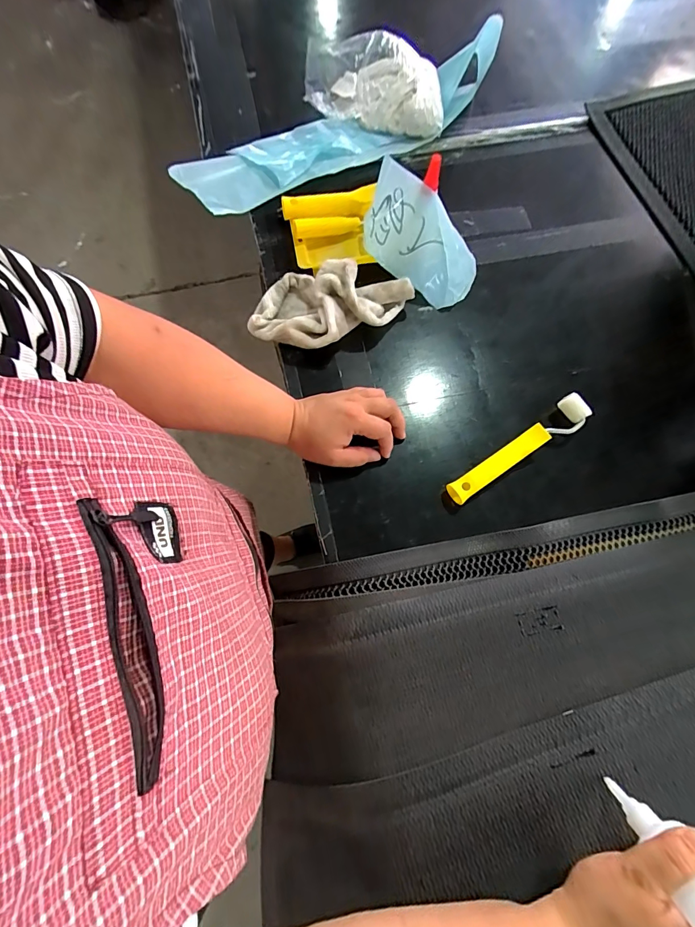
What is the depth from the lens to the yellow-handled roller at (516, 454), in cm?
47.7
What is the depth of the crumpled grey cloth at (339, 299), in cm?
50.8
